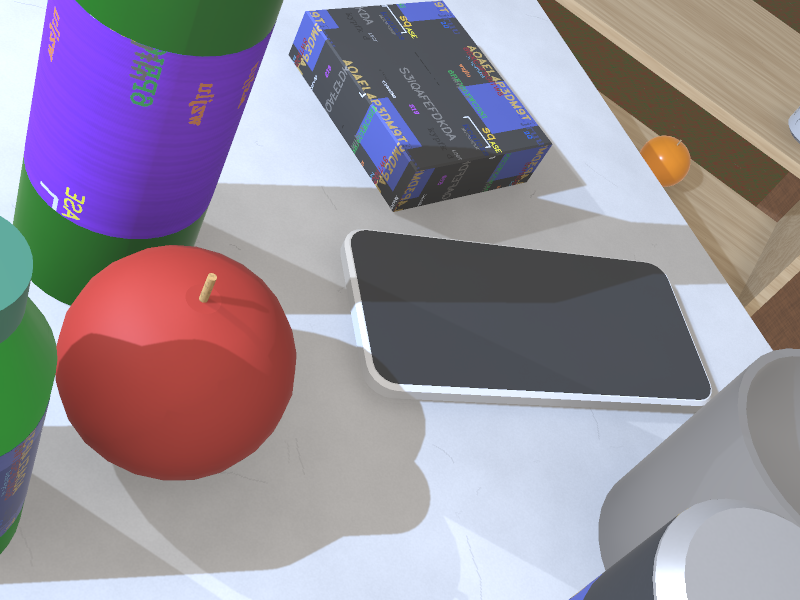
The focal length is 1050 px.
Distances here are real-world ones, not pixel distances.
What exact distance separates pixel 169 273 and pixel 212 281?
18 millimetres

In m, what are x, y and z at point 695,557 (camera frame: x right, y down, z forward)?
(0.059, 0.051, 0.207)

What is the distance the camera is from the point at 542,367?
0.399 meters

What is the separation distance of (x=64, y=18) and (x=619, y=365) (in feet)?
0.811

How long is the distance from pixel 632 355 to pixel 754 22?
3.895ft

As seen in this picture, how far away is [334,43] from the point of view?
44.0 centimetres

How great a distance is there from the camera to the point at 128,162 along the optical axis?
295 mm

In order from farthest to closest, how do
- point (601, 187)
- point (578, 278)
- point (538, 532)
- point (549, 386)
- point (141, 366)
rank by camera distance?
point (601, 187)
point (578, 278)
point (549, 386)
point (538, 532)
point (141, 366)

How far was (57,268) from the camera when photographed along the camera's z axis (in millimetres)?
335

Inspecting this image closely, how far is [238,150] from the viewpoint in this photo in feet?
1.374

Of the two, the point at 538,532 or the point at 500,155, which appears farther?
the point at 500,155

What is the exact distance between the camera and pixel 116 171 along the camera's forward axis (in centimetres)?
29.8

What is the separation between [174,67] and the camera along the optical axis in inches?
10.61

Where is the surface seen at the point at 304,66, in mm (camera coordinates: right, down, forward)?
(-42, -102, 457)

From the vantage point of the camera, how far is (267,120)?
436mm

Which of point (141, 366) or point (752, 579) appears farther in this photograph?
point (141, 366)

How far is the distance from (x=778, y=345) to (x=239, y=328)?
1592 mm
